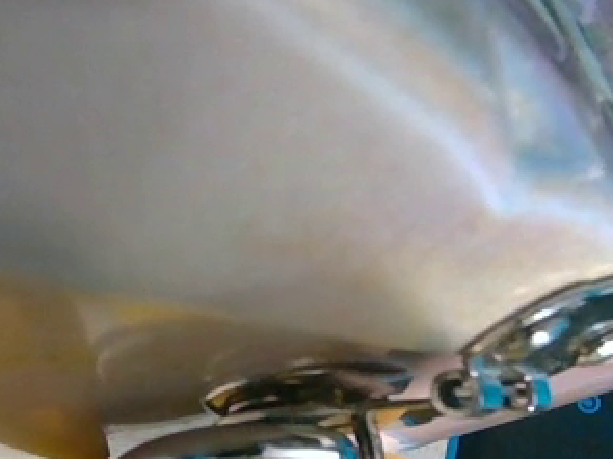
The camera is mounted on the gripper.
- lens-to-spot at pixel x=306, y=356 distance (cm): 7.6
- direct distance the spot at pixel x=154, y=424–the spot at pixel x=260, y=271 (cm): 3.0
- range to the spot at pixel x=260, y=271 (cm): 6.2
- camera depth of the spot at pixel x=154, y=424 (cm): 8.3
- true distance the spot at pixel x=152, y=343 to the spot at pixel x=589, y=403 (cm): 69.0
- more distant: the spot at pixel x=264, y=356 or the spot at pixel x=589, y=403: spot at pixel x=589, y=403
